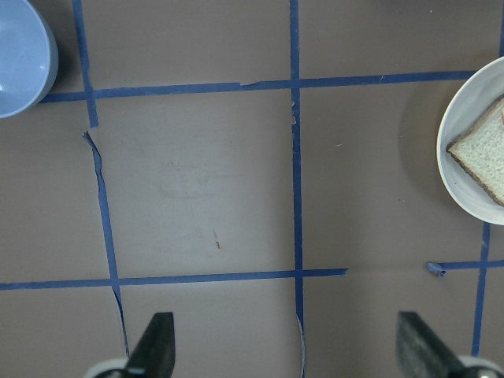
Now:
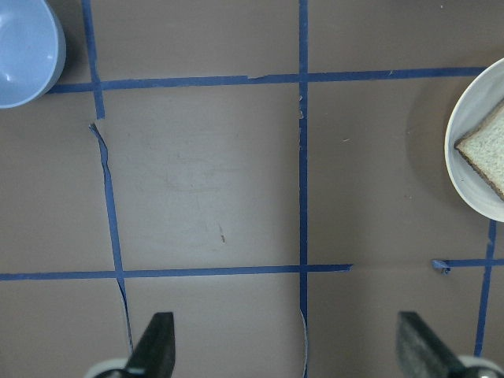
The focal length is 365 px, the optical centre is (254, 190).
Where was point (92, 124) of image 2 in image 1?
[85, 133]
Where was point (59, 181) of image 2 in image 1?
[53, 190]
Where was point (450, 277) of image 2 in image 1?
[446, 280]
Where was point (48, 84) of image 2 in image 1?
[41, 94]
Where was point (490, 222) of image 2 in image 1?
[483, 224]
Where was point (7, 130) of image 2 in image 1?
[1, 140]
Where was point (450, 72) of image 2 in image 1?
[440, 76]
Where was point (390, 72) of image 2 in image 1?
[381, 76]
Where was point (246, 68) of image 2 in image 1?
[239, 74]
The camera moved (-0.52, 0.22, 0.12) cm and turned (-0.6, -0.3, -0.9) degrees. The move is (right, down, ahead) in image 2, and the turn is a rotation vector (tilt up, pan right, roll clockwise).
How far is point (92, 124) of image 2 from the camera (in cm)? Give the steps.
In image 1: (85, 133)
Lens distortion: small
Without the rotation = (85, 133) rotated by (0.6, 0.3, 0.9) degrees = (88, 127)
Shift in x = 88 - 92 = -4 px, too small to triangulate
Depth ~ 43.4 cm
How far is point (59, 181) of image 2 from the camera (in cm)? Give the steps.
In image 1: (53, 190)
Lens distortion: small
Without the rotation = (53, 190) rotated by (0.6, 0.3, 0.9) degrees = (56, 183)
Shift in x = 56 - 59 = -3 px, too small to triangulate
Depth ~ 45.0 cm
